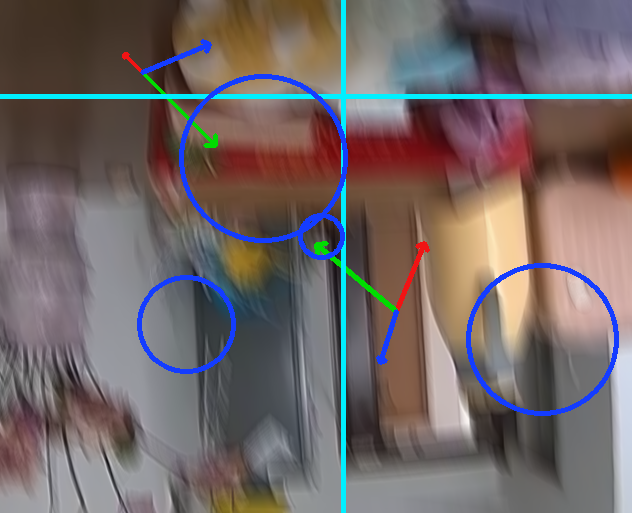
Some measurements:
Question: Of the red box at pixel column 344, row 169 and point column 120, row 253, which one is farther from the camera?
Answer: Point column 120, row 253

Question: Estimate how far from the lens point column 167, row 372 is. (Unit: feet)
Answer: Approximately 8.8 feet

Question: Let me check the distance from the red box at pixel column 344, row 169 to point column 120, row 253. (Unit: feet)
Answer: Approximately 5.4 feet

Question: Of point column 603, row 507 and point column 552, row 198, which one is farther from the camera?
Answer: Point column 603, row 507

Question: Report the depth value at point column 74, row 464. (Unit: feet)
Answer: Approximately 5.1 feet

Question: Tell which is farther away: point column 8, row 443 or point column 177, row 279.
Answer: Point column 177, row 279

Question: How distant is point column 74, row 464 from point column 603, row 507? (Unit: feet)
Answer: Approximately 8.8 feet

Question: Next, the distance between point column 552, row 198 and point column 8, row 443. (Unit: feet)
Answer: Approximately 2.6 feet

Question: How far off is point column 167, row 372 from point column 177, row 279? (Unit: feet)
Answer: Approximately 1.6 feet

